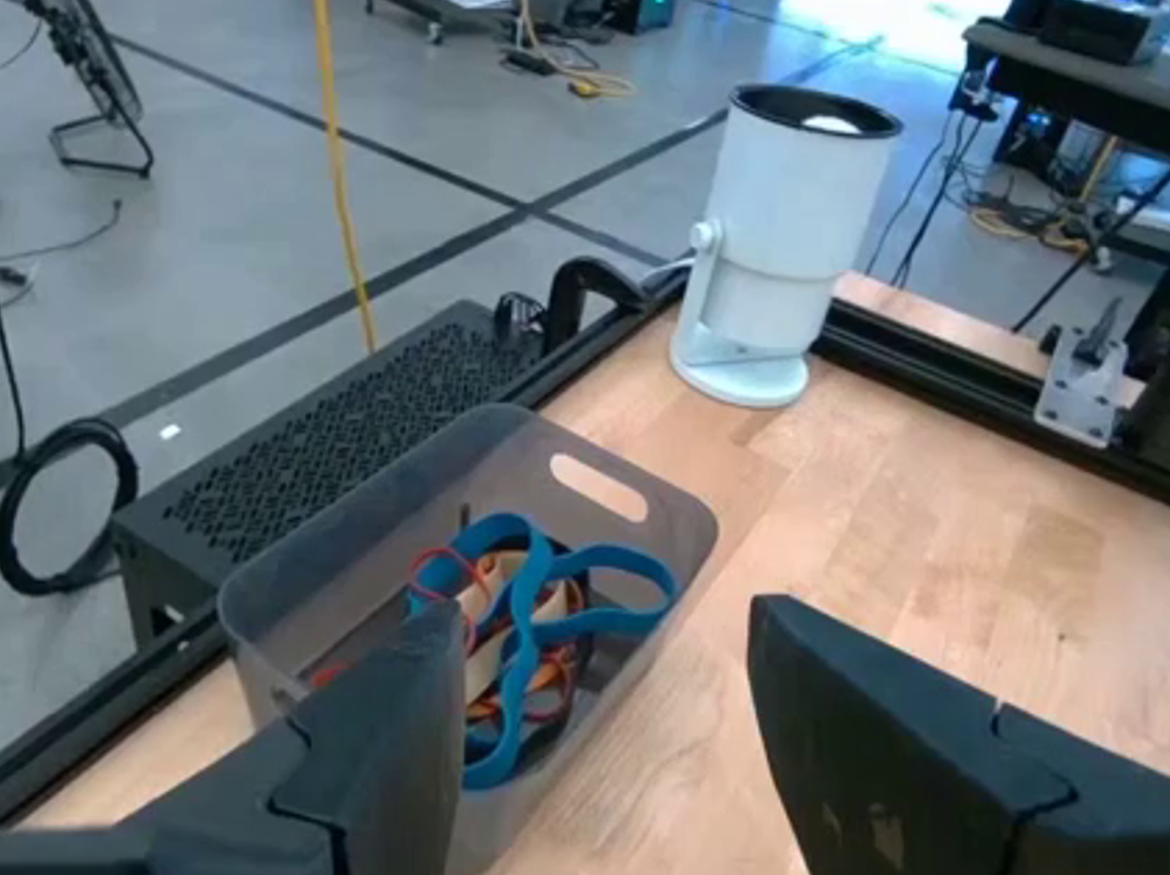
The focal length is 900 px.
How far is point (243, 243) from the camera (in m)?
2.487
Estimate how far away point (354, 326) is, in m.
2.243
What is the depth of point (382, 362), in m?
1.085
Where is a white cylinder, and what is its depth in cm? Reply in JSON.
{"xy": [810, 140], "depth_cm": 51.9}
